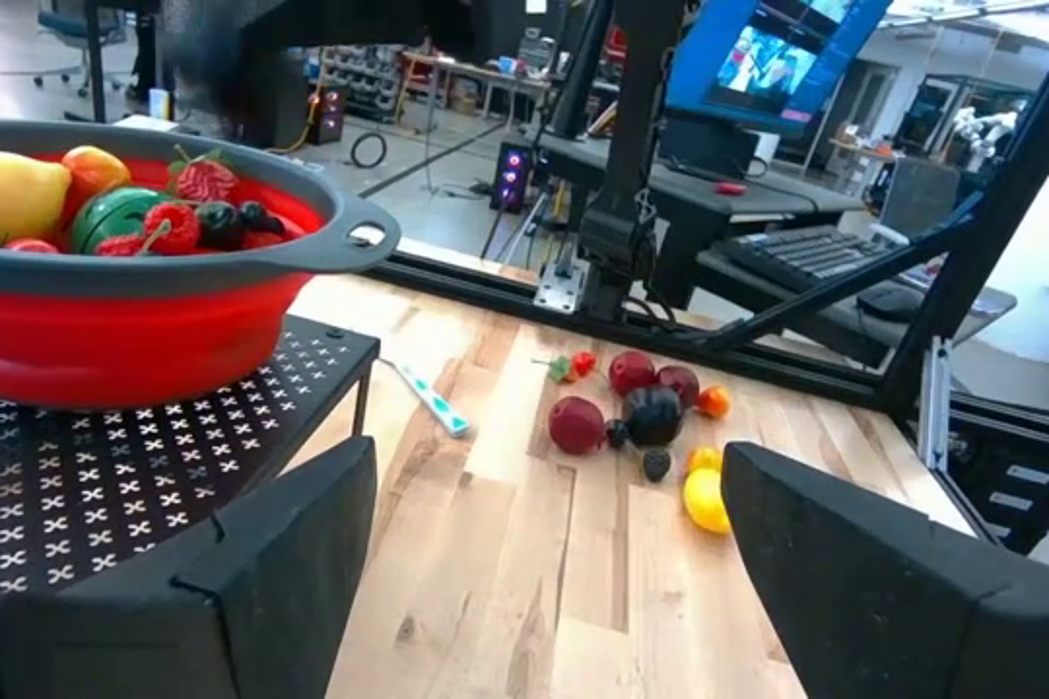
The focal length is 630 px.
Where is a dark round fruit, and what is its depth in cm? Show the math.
Location: (651, 404)
Opposite edges: (624, 416), (680, 416)
Apparent span = 680 - 624 = 56 px
Physical span ≈ 4.5 cm
Distance from the camera = focal length × physical span / apparent span = 630 × 4.5 / 56 = 50.6 cm
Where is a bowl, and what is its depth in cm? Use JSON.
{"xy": [59, 331], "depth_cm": 19.6}
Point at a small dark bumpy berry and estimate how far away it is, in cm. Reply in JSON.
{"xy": [655, 465], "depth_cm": 48.5}
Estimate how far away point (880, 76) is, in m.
3.664
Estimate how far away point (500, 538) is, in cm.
38.6
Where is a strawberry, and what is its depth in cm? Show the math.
Location: (203, 177)
Opposite edges: (169, 171), (236, 179)
Apparent span = √((236 - 169)² + (179 - 171)²) = 67 px
Physical span ≈ 3.4 cm
Distance from the camera = focal length × physical span / apparent span = 630 × 3.4 / 67 = 32.0 cm
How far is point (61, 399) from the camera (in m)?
0.222
